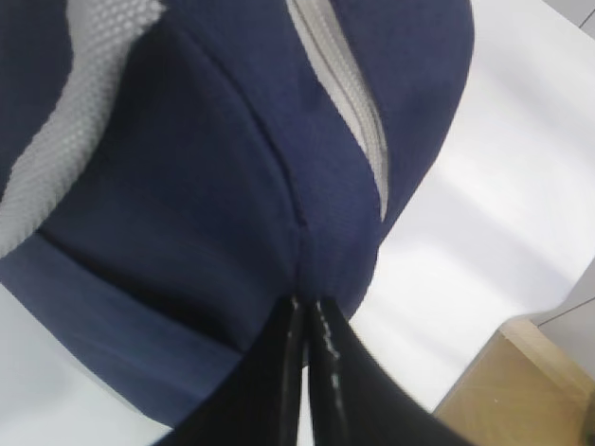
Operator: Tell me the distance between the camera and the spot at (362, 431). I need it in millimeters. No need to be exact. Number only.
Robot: 65
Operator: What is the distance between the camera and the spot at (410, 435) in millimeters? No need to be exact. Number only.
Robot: 65
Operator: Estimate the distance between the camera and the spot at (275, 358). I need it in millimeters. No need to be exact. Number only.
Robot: 88
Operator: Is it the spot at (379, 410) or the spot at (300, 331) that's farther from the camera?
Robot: spot at (300, 331)
